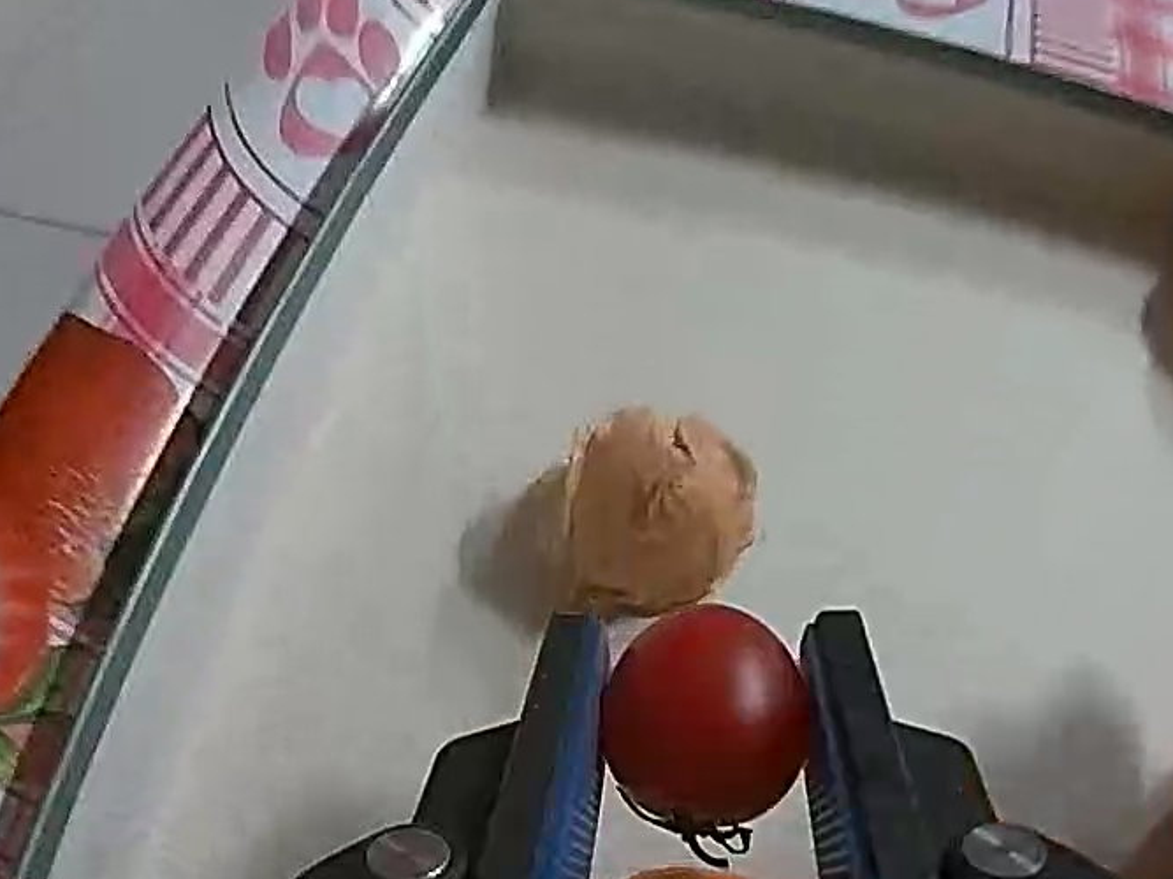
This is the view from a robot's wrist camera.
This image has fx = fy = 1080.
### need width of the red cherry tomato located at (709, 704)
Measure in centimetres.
2.3 cm

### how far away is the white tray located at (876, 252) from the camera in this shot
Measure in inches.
8.8 in

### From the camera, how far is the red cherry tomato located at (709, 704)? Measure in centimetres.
10.3 cm

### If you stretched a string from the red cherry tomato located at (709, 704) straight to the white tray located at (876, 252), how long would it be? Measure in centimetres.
13.7 cm

